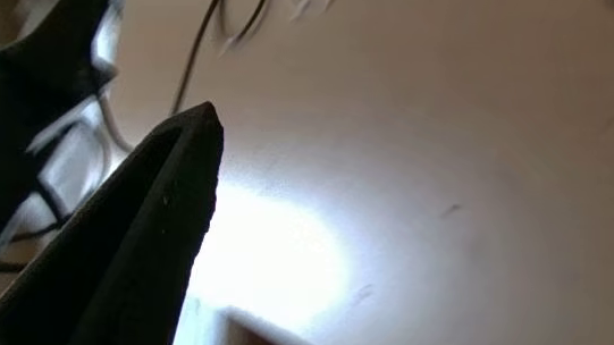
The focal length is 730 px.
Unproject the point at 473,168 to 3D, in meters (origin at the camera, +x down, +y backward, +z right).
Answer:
(-0.003, -0.522, 0.121)

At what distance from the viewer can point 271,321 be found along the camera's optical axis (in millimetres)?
754

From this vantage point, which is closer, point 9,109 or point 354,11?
point 9,109

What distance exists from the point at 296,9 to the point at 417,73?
0.726ft

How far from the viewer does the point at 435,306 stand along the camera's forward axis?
0.544m

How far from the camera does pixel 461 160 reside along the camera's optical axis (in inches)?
21.05

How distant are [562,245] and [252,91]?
0.470 metres

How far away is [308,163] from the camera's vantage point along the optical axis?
72.4 centimetres

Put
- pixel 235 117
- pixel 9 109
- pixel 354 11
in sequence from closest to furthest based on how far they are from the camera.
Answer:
pixel 9 109
pixel 354 11
pixel 235 117

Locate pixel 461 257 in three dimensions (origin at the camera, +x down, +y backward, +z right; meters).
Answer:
(0.062, -0.525, 0.112)

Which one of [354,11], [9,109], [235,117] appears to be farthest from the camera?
[235,117]

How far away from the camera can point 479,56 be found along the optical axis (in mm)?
528

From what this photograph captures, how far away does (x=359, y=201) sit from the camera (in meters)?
0.645

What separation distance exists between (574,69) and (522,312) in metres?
0.163

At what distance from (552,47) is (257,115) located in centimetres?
41.5

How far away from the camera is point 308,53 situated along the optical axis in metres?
0.743

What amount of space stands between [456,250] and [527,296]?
77 millimetres

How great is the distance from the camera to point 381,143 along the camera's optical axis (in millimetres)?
623

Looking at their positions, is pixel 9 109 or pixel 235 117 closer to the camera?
pixel 9 109

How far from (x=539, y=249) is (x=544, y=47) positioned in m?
0.136

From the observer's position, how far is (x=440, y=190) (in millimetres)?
552

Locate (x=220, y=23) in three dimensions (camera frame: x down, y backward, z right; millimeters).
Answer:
(-183, -923, -102)
